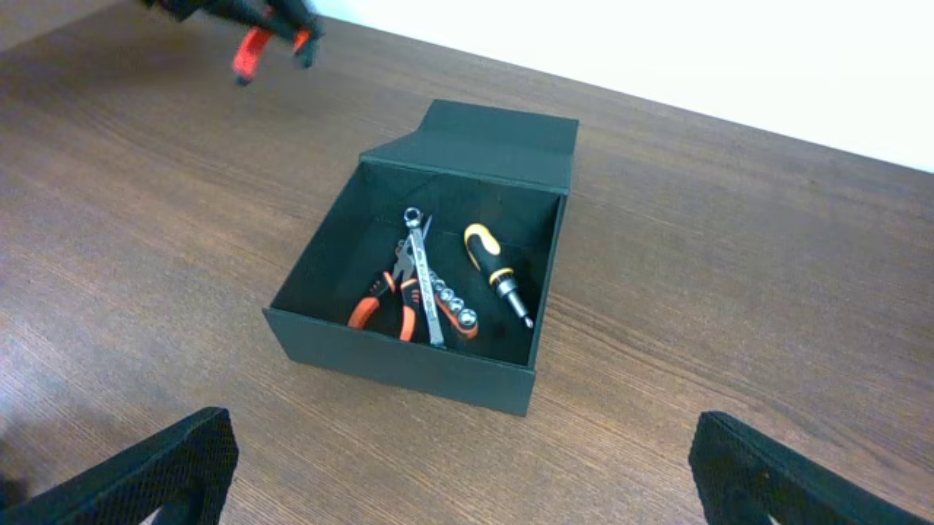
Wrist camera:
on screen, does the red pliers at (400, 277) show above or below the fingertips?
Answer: In the picture, the red pliers at (400, 277) is above the fingertips.
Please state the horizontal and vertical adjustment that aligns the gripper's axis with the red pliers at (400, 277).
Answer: Aligning the claw with the red pliers at (400, 277) in the gripper's own frame takes 2.3 inches to the left and 4.9 inches down.
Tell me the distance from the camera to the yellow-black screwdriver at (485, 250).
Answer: The camera is 17.6 inches from the yellow-black screwdriver at (485, 250).
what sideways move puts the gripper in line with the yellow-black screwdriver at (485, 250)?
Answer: Approximately 0.7 inches to the right.
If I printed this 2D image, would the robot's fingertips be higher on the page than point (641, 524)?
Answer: Yes.
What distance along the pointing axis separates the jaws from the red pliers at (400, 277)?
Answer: 12.5 inches along the approach axis.
